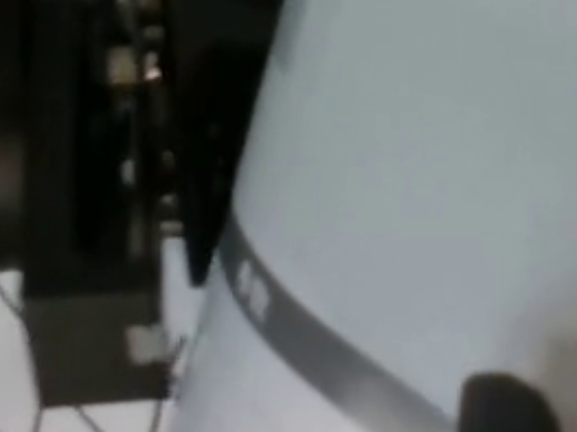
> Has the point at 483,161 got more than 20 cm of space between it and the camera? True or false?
False.
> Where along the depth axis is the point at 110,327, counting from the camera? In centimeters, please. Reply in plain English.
The distance from the camera to the point at 110,327 is 19.1 cm.
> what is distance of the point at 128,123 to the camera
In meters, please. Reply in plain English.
The point at 128,123 lies at roughly 0.224 m from the camera.
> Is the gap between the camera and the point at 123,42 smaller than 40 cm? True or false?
True.
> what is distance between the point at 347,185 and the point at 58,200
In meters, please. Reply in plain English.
As the crow flies, the point at 347,185 to the point at 58,200 is 0.066 m.
